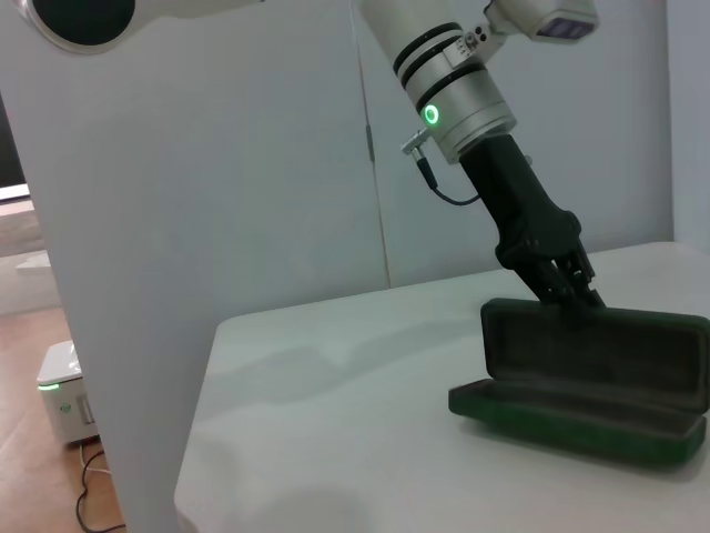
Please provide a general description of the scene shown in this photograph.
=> A white and black robot arm reaches down over a white table, with its gripper at an open dark green case. Pale panels stand behind and beside the table. At the left, a white box-shaped device with a cable rests on a brownish floor.
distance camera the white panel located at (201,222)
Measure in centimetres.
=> 76.0
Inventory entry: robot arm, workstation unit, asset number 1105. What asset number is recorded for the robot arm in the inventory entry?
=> Asset number 1105.
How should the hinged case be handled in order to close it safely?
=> Lower the lid gently, keeping the gripper clear.
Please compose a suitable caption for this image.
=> A robot arm reaches toward an open case on a table.
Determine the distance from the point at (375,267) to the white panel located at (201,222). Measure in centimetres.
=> 21.4
